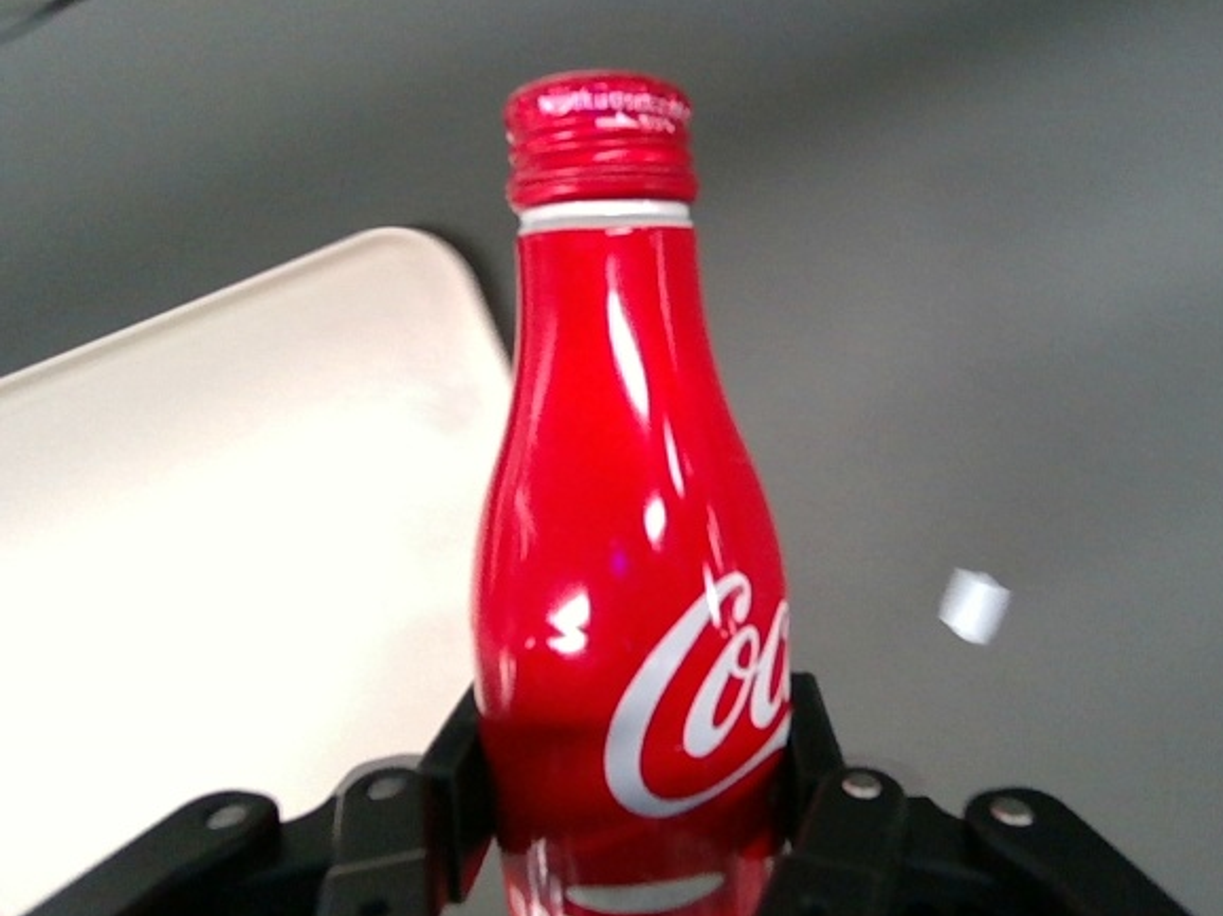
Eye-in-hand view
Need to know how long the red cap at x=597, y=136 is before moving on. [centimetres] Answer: It comes to about 2.6 cm.
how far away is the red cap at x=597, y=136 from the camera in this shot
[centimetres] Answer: Close to 10.9 cm.
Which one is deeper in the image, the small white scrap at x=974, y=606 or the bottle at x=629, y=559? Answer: The small white scrap is further.
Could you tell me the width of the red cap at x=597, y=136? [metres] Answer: About 0.017 m across.
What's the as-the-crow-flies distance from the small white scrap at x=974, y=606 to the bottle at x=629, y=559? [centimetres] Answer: Estimated: 32.3 cm.
